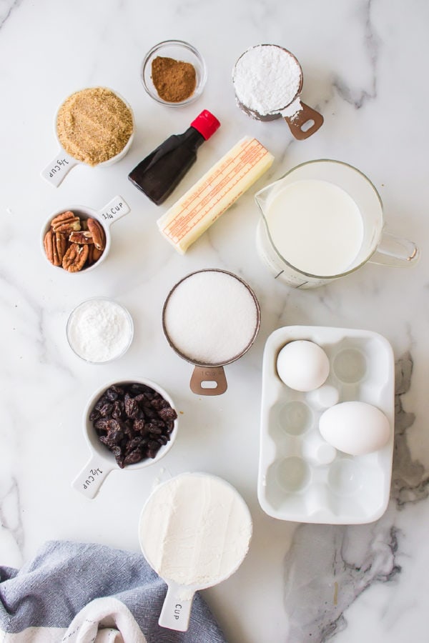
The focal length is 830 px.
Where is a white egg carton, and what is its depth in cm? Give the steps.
Position in the image: (302, 441)
Edge pixels: (313, 521), (336, 329)
Size in the image = sqrt((336 - 313)**2 + (521 - 329)**2) = 193 px
True size ~ 17.0 cm
Depth = focal length * true size / size in the image = 830 * 17.0 / 193 = 73.1 cm
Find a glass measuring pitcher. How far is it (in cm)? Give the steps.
Position in the image: (324, 225)
Edge pixels: (262, 215), (416, 246)
Size in the image = sqrt((416 - 262)**2 + (246 - 215)**2) = 157 px
True size ~ 13.6 cm
Depth = focal length * true size / size in the image = 830 * 13.6 / 157 = 71.9 cm
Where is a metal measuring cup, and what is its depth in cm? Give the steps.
Position in the image: (212, 368)
Edge pixels: (206, 394), (214, 268)
Size in the image = sqrt((214 - 206)**2 + (394 - 268)**2) = 126 px
True size ~ 11.2 cm
Depth = focal length * true size / size in the image = 830 * 11.2 / 126 = 73.8 cm
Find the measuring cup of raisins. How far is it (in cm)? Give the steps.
Position in the image: (125, 430)
Edge pixels: (78, 490), (159, 387)
Size in the image = sqrt((159 - 78)**2 + (490 - 387)**2) = 131 px
True size ~ 11.5 cm
Depth = focal length * true size / size in the image = 830 * 11.5 / 131 = 72.9 cm
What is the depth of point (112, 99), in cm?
73.8
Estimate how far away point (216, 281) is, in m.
0.733
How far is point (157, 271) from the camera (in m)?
0.774
